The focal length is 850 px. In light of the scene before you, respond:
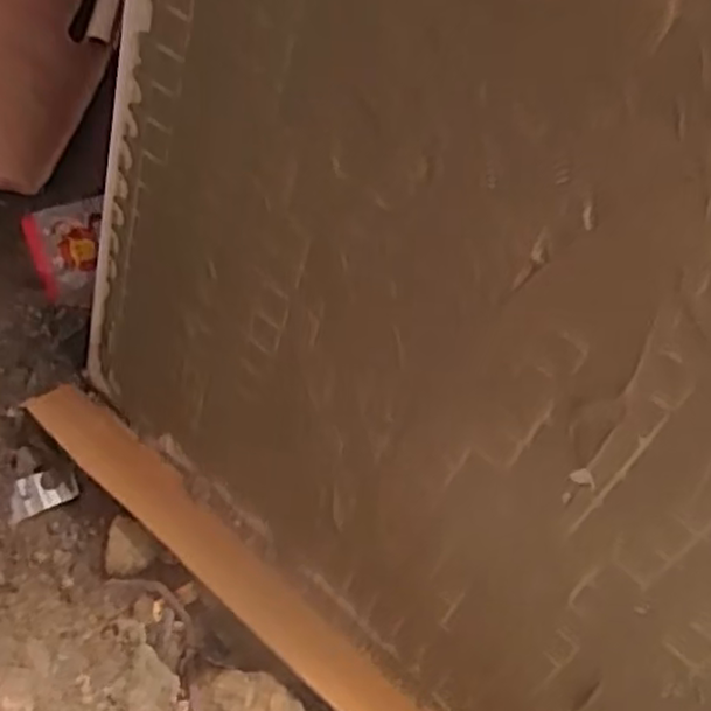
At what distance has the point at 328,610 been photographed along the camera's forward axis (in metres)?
0.642

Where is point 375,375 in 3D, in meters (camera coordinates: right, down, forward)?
(0.012, 0.014, 0.532)

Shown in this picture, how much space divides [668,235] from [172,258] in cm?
33.8

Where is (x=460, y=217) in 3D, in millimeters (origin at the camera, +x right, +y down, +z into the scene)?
(53, -69, 449)

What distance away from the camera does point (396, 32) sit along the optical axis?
436 mm

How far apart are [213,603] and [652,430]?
0.377 m

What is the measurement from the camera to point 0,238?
32.52 inches

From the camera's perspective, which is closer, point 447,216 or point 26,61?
point 447,216

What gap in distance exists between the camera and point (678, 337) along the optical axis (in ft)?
1.315

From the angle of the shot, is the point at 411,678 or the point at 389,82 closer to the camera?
the point at 389,82

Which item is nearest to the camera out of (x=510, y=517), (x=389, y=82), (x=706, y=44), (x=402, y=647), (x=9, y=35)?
(x=706, y=44)

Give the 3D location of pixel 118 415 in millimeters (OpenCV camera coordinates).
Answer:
(-204, 52, 717)

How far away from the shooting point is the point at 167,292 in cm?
61.7

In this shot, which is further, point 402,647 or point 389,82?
point 402,647

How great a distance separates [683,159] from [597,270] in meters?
0.062

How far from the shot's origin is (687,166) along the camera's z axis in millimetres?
372

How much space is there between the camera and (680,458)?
0.425 meters

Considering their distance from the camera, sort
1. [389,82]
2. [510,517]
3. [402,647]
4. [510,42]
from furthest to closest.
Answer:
[402,647], [510,517], [389,82], [510,42]

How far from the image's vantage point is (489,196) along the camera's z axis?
0.434 m

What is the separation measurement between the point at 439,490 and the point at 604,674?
146 mm

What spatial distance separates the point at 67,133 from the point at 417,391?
0.537 meters

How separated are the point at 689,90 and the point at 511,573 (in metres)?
0.289

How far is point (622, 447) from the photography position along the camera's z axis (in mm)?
440
